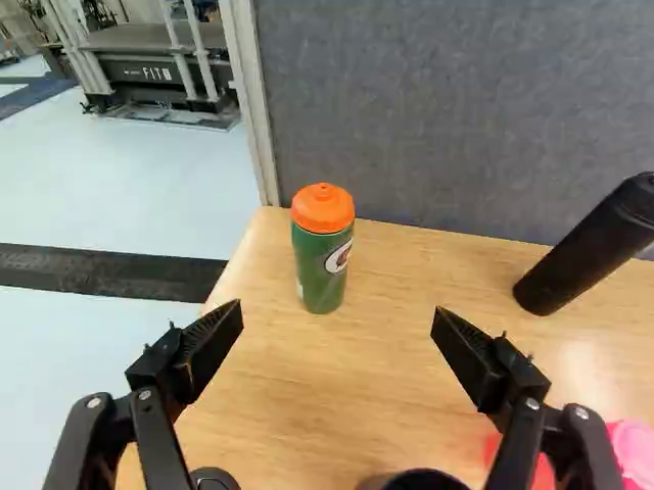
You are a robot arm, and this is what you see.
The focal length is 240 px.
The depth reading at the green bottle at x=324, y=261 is twenty-nine centimetres.
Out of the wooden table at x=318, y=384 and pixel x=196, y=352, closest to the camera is pixel x=196, y=352.
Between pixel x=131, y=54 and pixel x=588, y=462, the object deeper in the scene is pixel x=131, y=54.
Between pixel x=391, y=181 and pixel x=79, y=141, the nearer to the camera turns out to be pixel x=391, y=181.
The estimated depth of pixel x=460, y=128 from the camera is forty-one centimetres.
